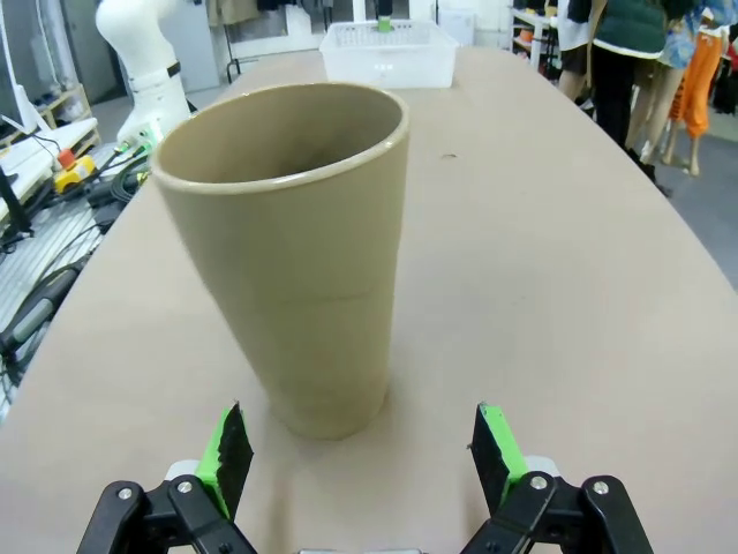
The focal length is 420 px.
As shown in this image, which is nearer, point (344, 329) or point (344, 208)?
point (344, 208)

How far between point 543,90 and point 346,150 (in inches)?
23.80

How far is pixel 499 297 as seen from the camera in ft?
0.930

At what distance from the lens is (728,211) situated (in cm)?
181.1

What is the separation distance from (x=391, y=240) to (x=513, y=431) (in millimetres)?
139

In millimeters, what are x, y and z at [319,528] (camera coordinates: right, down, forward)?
(-26, 115, 182)

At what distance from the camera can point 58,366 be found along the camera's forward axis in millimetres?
253

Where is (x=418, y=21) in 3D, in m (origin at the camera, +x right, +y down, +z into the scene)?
(0.094, -0.557, 0.729)

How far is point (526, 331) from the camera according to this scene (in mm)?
261

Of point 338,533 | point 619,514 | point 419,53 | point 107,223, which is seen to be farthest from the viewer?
point 107,223

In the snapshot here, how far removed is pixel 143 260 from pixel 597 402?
36.9 centimetres

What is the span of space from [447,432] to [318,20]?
3939 millimetres

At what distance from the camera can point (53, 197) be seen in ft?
2.255

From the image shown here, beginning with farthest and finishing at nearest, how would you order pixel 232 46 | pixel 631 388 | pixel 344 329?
pixel 232 46 → pixel 631 388 → pixel 344 329

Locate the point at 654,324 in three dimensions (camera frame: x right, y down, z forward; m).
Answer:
(0.205, 0.023, 0.256)

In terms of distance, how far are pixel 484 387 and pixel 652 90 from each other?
7.207ft

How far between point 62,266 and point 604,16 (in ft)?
6.372

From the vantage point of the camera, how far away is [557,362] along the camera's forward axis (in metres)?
0.242

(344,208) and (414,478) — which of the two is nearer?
(344,208)

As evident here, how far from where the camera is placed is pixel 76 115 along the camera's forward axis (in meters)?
2.444

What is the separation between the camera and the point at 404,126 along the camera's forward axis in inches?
4.70

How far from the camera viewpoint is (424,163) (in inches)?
16.54

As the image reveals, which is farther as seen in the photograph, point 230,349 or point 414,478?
point 230,349
